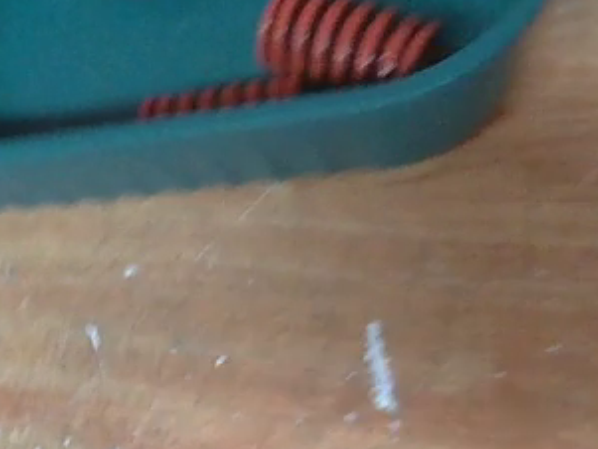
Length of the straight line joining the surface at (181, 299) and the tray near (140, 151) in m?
0.062 meters
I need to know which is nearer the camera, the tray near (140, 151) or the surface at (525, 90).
the tray near (140, 151)
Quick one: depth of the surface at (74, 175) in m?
0.236 meters
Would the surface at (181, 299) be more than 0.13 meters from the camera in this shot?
yes
